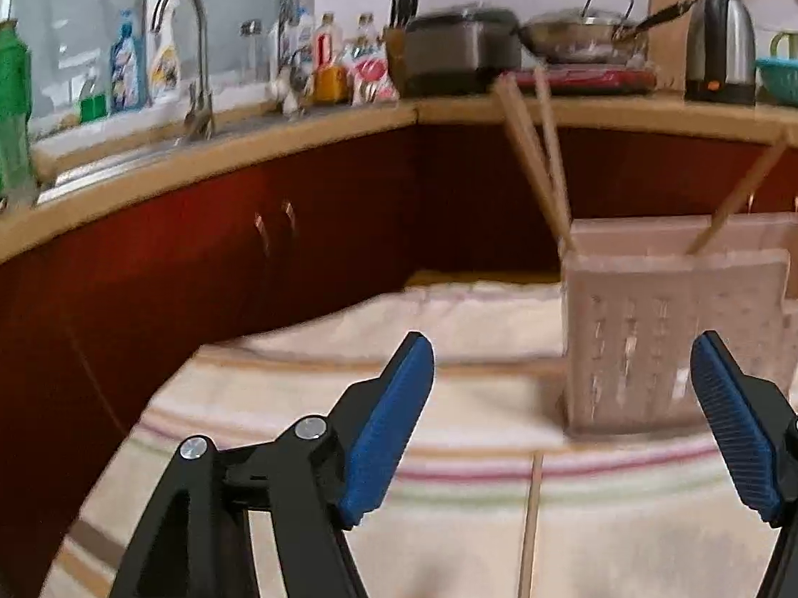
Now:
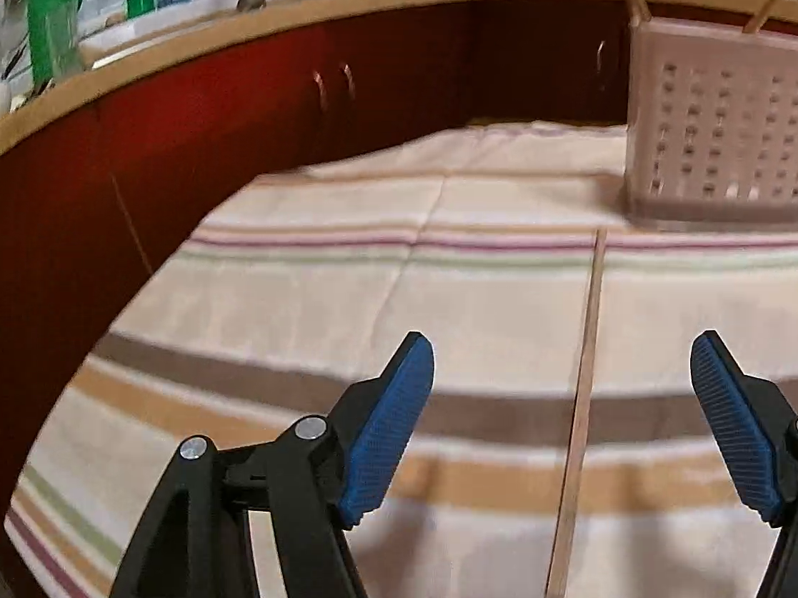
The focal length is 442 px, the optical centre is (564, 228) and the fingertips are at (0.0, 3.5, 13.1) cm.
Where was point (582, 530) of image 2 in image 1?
out of view
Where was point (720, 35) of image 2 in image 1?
[655, 265]
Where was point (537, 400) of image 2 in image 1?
out of view
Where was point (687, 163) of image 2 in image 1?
[625, 387]
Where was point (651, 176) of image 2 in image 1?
[587, 403]
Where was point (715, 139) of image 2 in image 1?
[655, 362]
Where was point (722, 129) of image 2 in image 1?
[663, 350]
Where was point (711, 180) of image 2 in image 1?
[653, 398]
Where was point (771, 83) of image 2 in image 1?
[717, 298]
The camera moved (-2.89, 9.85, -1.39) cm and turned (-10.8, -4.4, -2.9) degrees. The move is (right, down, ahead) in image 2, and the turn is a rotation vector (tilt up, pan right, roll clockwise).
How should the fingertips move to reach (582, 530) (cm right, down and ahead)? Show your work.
Match in image 1: out of view, so can't triangulate
Depth by eye: about 13.8 cm
Right of the camera: about 0.7 cm
Down from the camera: about 11.4 cm
From the fingertips = (right, down, depth) - fingertips = (0.7, 11.4, 13.8) - (0.0, 3.5, 13.1) = (0.7, 7.9, 0.7) cm
Between the fingers? no
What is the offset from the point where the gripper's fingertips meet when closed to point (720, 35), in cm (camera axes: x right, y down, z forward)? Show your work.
Match in image 1: (655, 265)
Lens distortion: too large to triangulate
Depth by eye: about 24.6 cm
Right of the camera: about 9.8 cm
Down from the camera: about -12.1 cm
From the fingertips = (right, down, depth) - fingertips = (9.8, -12.1, 24.6) - (0.0, 3.5, 13.1) = (9.8, -15.6, 11.5) cm
Between the fingers? no
